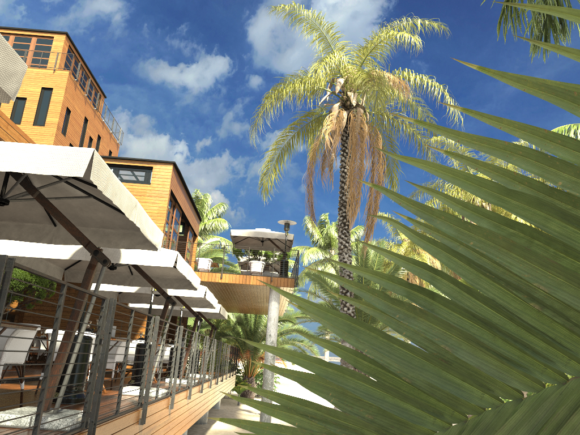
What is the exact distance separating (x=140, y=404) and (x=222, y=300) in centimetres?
1712

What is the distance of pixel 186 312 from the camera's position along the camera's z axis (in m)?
15.3

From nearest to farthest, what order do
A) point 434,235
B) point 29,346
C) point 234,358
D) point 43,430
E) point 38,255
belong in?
point 434,235 < point 43,430 < point 29,346 < point 38,255 < point 234,358

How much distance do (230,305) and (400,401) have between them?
80.8 ft

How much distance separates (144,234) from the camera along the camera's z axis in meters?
4.80

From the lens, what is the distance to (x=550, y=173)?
13.6 inches

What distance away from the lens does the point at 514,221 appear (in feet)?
1.31

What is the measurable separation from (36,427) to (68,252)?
3862 millimetres

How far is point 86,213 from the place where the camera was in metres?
5.37

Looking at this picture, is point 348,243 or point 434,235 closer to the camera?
point 434,235

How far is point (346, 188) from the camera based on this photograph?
1470 cm

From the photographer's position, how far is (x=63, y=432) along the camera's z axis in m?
3.63

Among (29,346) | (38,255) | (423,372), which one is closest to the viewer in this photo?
(423,372)

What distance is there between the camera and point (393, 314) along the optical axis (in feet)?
1.55

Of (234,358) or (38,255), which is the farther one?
(234,358)

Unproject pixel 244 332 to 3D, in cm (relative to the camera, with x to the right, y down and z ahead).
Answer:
(-275, 753, 3029)

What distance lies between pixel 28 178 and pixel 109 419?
7.87 feet

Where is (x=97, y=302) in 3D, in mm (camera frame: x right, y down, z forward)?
(-6317, 3106, 16448)

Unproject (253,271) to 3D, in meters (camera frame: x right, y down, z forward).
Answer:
(-1.36, 2.35, 18.68)

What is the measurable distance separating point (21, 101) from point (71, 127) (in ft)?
9.14

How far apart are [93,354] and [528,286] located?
4.07 meters

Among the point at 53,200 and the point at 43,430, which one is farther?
the point at 53,200

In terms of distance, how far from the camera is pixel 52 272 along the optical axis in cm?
837
